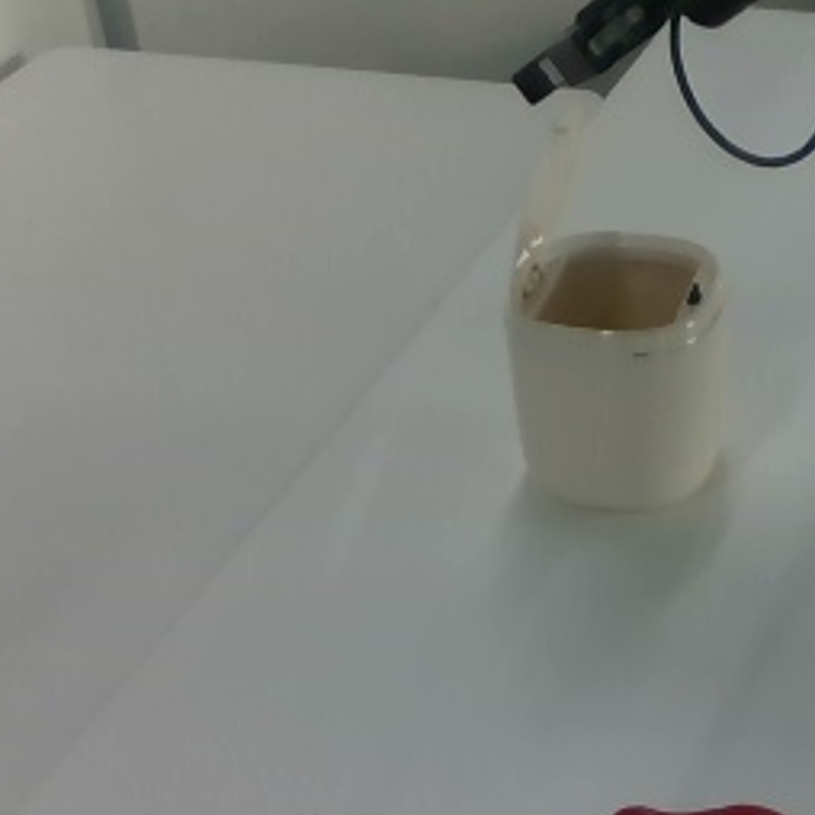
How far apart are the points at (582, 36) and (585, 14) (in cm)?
4.8
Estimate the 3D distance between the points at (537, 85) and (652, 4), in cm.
11.1
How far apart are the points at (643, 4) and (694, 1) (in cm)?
2.9
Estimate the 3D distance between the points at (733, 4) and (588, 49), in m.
0.081
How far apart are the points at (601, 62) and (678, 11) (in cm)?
4.9
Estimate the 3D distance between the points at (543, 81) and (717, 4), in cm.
13.1
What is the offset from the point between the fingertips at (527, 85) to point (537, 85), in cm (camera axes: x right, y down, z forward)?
0.6, 0.4, -1.7
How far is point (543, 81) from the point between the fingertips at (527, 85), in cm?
2.5
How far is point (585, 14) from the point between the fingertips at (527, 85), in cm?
7.5
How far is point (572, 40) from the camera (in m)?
1.063
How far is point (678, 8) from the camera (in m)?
1.054
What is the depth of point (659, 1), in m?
1.054
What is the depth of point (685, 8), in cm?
105.3
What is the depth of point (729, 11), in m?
1.058
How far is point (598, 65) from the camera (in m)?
1.064
